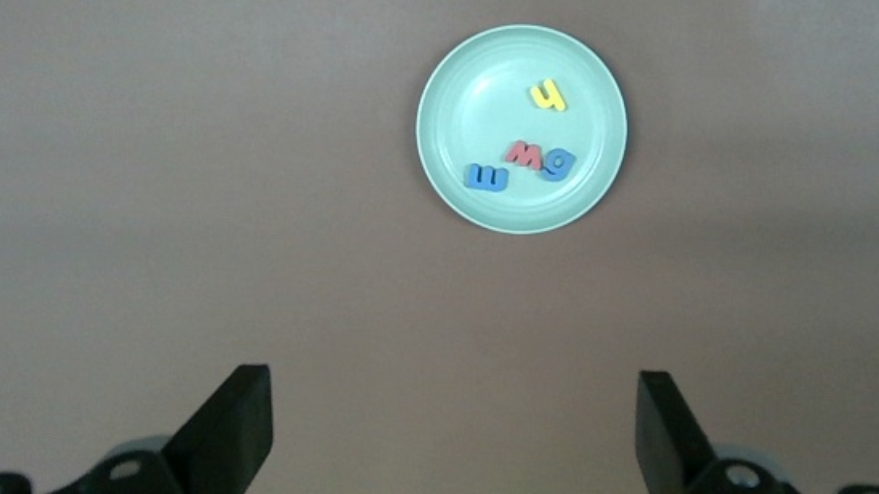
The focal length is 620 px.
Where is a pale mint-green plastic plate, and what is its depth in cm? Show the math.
Location: (477, 108)
Edges: (475, 222), (568, 36)
Size in the image = √((568 - 475)² + (222 - 36)²) = 208 px
Real size ≈ 19.9 cm
Depth = focal length × real size / size in the image = 620 × 19.9 / 208 = 59.3 cm
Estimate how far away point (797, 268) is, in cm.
62.5
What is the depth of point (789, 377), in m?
0.643
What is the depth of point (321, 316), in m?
0.657
